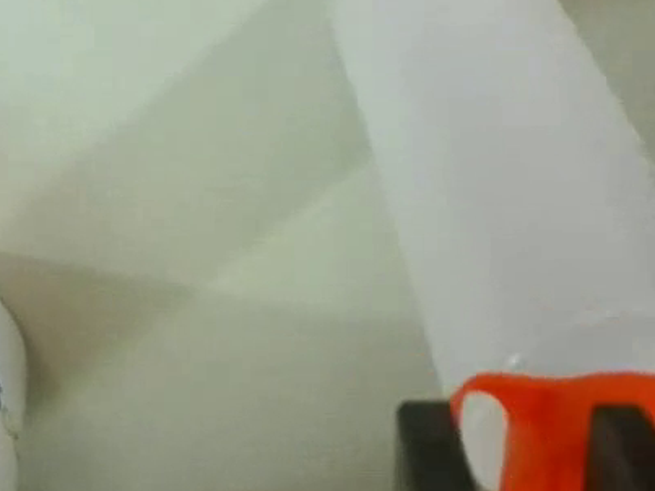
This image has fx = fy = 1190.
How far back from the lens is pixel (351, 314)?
The camera is 37.2 cm from pixel (351, 314).

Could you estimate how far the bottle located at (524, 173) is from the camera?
I'd say 20.4 cm.

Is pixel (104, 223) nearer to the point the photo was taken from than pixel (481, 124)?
No.

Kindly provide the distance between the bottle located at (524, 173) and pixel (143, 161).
~16.0 cm

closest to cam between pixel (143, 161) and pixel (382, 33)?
Closer: pixel (382, 33)

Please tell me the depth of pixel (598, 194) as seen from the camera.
Maybe 19.9 cm.

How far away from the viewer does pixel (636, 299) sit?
It's roughly 17.7 cm from the lens.

